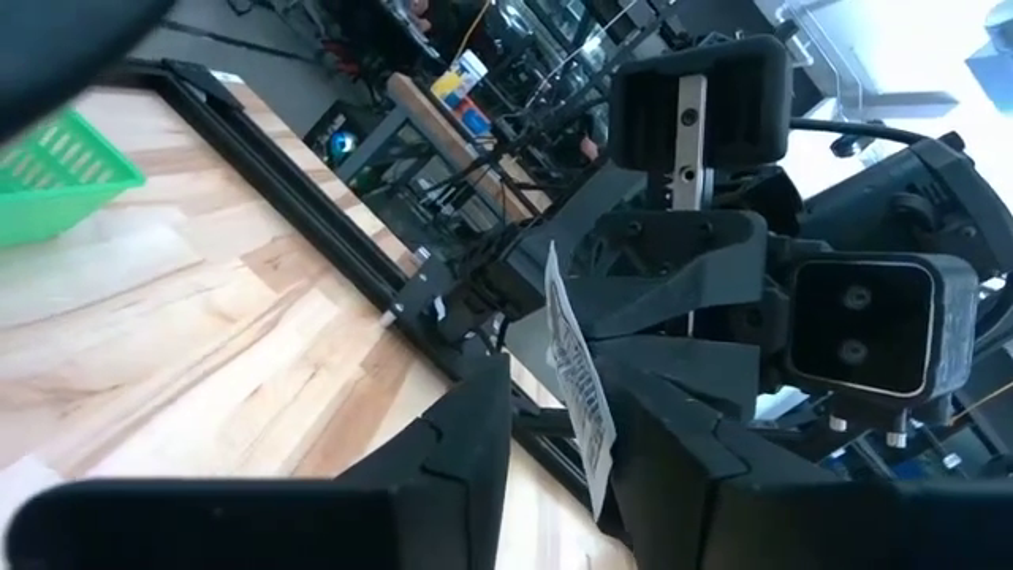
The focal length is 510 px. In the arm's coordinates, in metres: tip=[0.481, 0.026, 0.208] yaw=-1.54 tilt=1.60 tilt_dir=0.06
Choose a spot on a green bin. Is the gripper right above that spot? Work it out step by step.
Green bin: at (65, 171)
Spot straight below the gripper: (557, 379)
Gap right in the image ≈ -0.214 m
Gap up in the image ≈ 0.202 m
Image right, in the arm's axes = (cos(yaw), sin(yaw)) = (cos(-1.54), sin(-1.54)) = (0.031, -1.000)
Image up, in the arm's axes = (-sin(yaw), cos(yaw)) = (1.000, 0.031)
Move = gap right · image right + gap up · image up = -0.214 · (0.031, -1.000) + 0.202 · (1.000, 0.031) = (0.195, 0.220) m
Goal = tip + move = (0.481, 0.026) + (0.195, 0.220) = (0.676, 0.246) m
Distance to move = √(0.195² + 0.220²) = 0.294 m
Lined up (within 0.02 m)? 0.294 ≥ 0.02, so no
